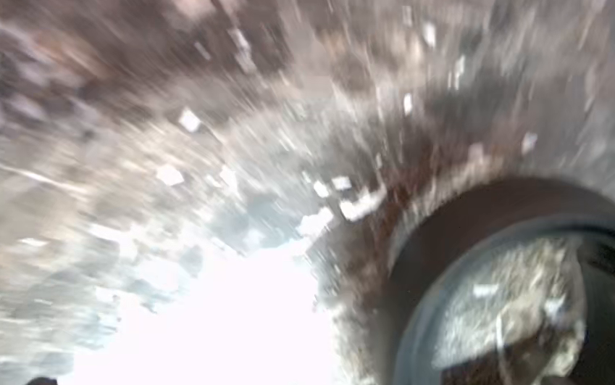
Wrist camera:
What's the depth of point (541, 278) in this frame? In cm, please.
Depth: 24.5 cm.

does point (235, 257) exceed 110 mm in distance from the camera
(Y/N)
Y

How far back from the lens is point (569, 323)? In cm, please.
I'd say 25.6 cm.

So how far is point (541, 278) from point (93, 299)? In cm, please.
Around 20.1 cm.

